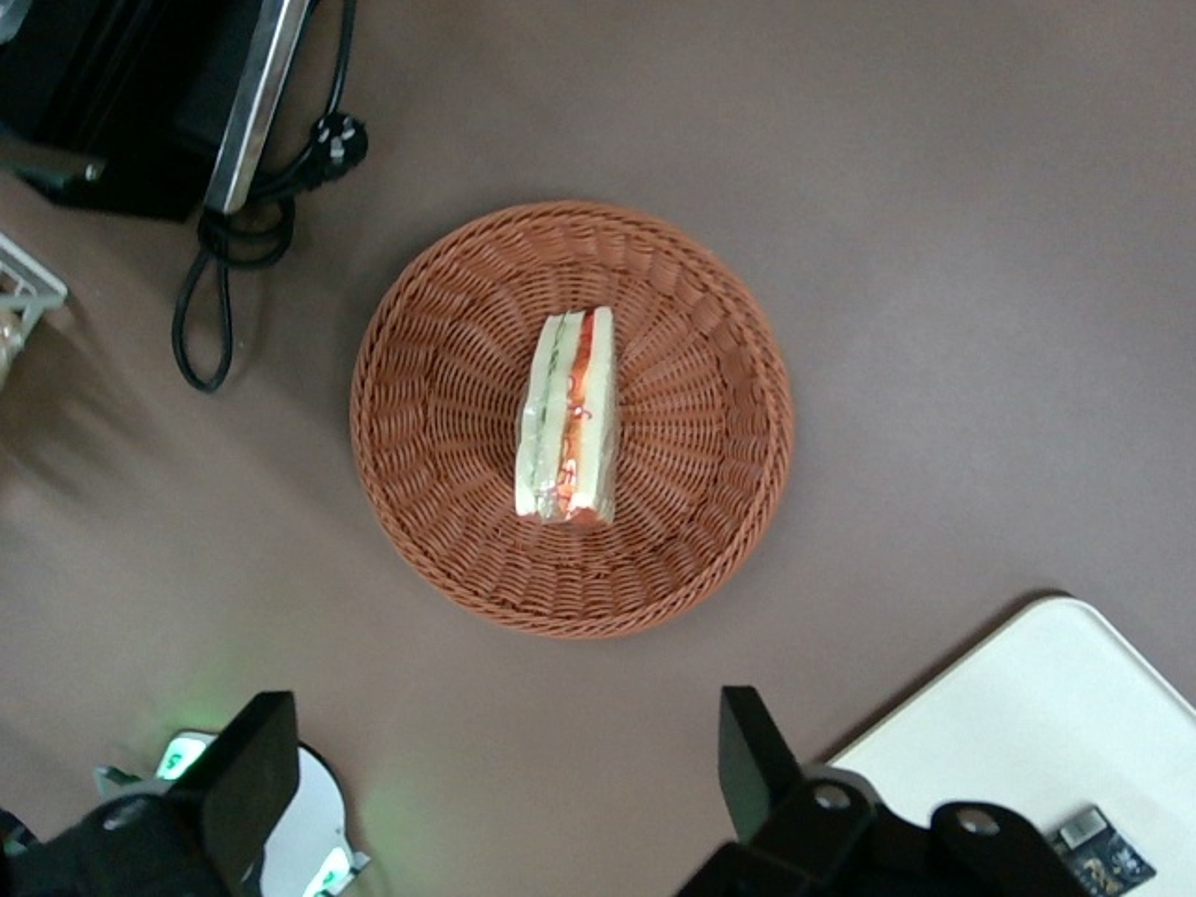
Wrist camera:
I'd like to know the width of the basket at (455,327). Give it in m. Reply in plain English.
Width-wise, the basket at (455,327) comes in at 0.29 meters.
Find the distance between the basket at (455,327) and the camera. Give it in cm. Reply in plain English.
The basket at (455,327) sits 51 centimeters from the camera.
